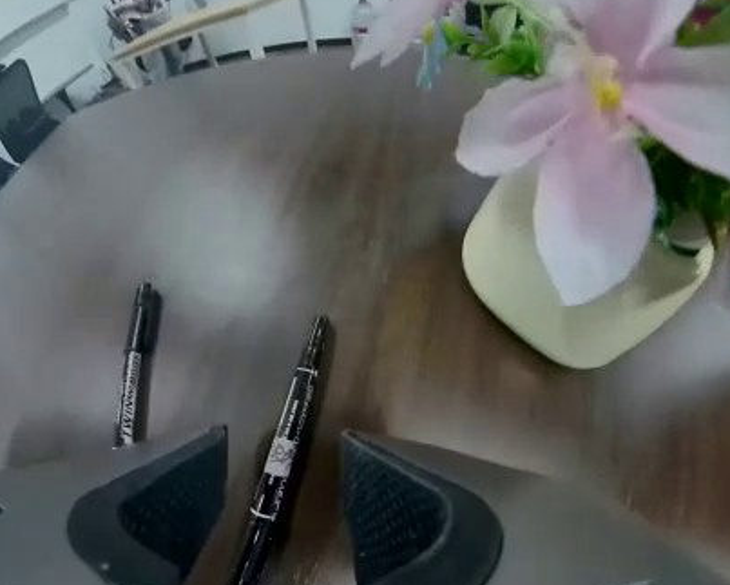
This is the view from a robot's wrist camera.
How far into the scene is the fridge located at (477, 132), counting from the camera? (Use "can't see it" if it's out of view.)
can't see it
Is a black pen visible? (Y/N)
Y
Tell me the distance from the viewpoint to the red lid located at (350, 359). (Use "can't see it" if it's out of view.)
can't see it
depth of the spot at pixel (334, 89)
263 millimeters
